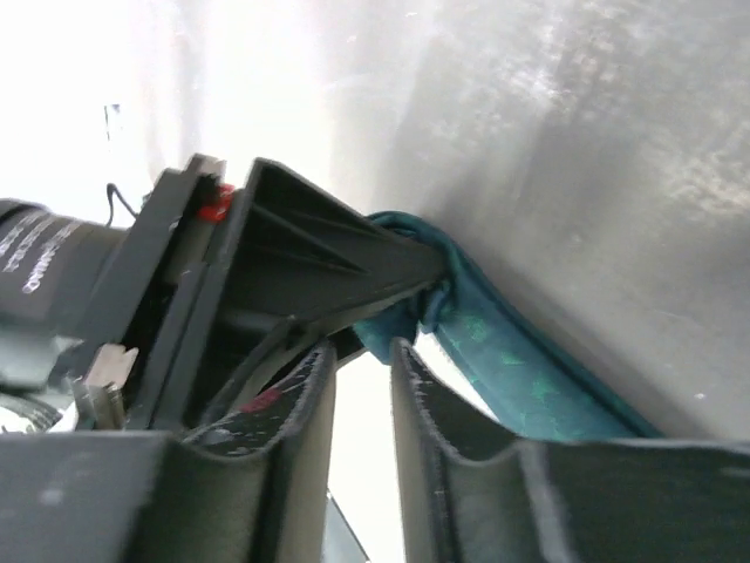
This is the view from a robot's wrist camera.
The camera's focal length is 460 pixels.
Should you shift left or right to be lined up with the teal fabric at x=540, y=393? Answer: right
